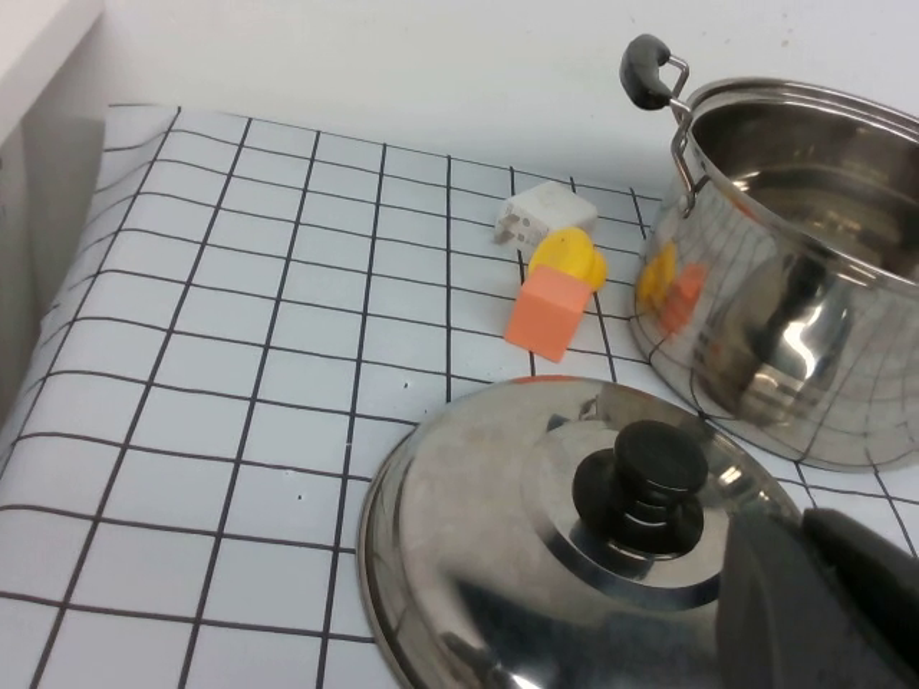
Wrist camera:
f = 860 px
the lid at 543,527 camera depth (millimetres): 342
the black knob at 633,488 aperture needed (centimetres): 4.8
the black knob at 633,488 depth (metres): 0.331
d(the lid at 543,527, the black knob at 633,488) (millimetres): 39
